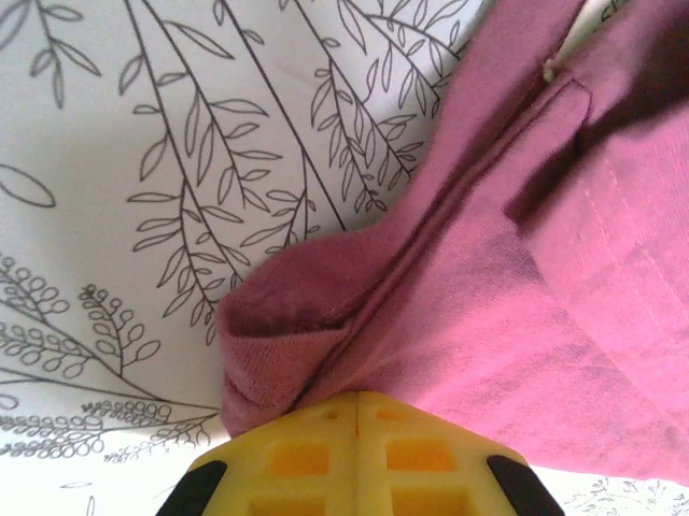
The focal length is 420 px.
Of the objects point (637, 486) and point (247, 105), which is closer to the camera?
point (247, 105)

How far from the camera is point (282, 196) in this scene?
0.235 ft

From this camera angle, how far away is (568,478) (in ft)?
0.560

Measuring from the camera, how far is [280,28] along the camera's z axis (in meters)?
0.061

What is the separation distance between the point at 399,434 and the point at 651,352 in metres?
0.093

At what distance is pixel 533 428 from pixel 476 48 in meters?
0.109

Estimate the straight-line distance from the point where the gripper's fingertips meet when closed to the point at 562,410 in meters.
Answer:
0.073

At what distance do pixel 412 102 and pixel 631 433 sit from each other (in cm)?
14.8

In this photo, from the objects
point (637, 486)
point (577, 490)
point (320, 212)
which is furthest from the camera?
point (637, 486)

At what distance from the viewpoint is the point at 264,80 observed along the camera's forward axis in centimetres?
6.3

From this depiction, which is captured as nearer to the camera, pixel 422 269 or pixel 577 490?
pixel 422 269

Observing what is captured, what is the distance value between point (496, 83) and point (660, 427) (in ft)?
0.491

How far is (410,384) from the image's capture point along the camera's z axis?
9.5 centimetres

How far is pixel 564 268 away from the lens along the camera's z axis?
93 mm

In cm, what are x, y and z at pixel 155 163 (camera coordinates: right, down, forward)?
(-2.9, -1.4, 6.2)

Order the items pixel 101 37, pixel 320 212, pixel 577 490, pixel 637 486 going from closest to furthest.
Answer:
pixel 101 37 < pixel 320 212 < pixel 577 490 < pixel 637 486

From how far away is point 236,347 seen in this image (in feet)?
0.241

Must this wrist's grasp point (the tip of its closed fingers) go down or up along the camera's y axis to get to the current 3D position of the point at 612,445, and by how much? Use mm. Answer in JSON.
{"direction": "down", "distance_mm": 33}

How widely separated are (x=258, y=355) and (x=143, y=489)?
0.042m

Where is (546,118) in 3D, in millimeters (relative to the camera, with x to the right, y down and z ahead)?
(37, -27, 79)

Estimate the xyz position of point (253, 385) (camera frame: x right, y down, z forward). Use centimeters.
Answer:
(-1.7, 2.3, 7.7)

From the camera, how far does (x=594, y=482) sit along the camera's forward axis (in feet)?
0.604

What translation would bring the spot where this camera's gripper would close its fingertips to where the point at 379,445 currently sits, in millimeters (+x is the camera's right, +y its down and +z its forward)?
(3, -4, -25)

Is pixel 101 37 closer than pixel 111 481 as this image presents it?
Yes

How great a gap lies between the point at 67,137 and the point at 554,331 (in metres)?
0.110

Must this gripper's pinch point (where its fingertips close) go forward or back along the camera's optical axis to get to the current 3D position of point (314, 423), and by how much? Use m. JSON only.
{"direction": "back", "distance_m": 0.018}

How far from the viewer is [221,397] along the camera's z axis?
8.4 cm
